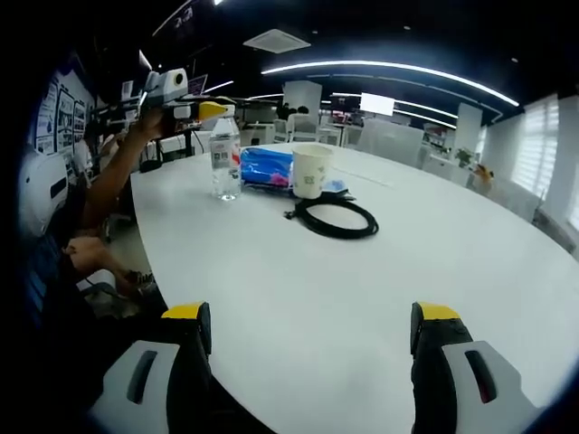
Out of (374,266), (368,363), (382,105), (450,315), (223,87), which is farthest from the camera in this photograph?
(223,87)

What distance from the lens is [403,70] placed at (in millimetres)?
2748

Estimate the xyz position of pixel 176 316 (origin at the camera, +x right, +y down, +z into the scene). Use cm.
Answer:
(-6.6, 4.9, 7.4)

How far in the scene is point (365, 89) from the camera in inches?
148.57

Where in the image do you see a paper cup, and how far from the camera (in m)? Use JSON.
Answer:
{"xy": [312, 170], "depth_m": 0.305}

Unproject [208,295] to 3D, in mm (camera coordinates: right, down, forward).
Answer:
(-95, 72, 161)

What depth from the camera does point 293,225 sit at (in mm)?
294

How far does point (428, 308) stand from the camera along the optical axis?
0.265ft

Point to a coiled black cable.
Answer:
[337, 219]

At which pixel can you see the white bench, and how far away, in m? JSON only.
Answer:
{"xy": [362, 290], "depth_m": 0.192}

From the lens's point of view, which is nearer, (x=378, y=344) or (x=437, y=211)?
(x=378, y=344)

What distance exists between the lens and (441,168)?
2.063m

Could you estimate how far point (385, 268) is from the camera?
0.748 ft

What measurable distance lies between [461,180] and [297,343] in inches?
118.73

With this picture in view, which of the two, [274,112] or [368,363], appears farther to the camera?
[274,112]

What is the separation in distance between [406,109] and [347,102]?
6.384ft

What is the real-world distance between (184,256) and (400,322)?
0.254m

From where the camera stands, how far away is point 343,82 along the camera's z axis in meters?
3.908

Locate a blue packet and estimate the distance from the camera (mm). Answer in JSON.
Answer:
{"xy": [266, 168], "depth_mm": 381}

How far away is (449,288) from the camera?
19.4cm

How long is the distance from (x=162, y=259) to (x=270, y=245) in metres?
0.146
